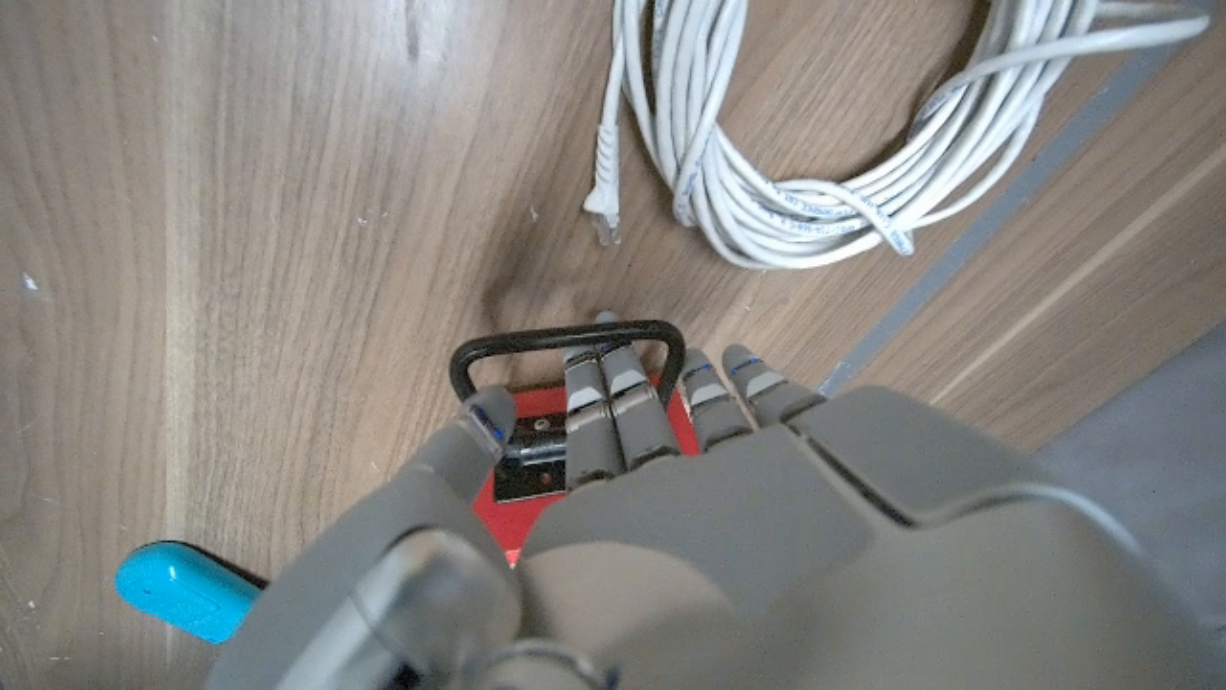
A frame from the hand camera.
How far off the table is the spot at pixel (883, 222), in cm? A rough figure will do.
Its height is 4 cm.

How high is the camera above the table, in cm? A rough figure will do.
It's 19 cm up.

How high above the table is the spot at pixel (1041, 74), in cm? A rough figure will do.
Its height is 3 cm.

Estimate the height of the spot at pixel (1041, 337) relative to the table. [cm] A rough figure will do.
Its height is 0 cm.

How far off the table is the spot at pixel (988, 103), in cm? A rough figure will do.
Its height is 3 cm.

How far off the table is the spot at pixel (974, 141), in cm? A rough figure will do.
It's 3 cm up.

